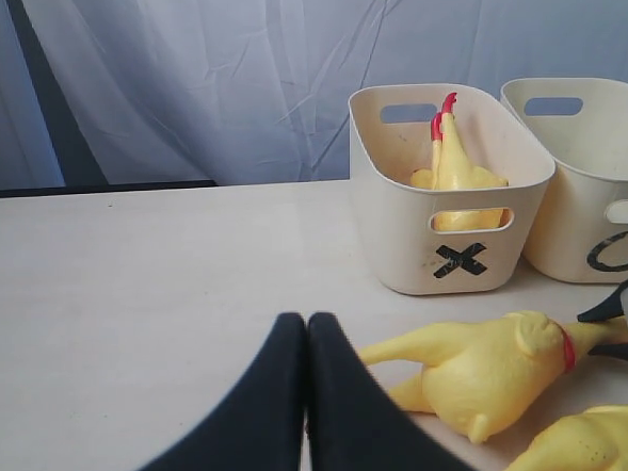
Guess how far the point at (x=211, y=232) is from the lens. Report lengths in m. About 0.652 m from the camera.
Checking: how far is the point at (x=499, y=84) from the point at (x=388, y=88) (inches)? My estimate is 10.7 in.
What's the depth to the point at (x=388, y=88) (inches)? That's 26.0 in.
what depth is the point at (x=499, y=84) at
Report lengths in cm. 83.7 cm, roughly.
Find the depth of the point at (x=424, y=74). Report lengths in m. About 0.811 m from the camera.
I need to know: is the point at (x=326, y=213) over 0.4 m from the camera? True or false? true
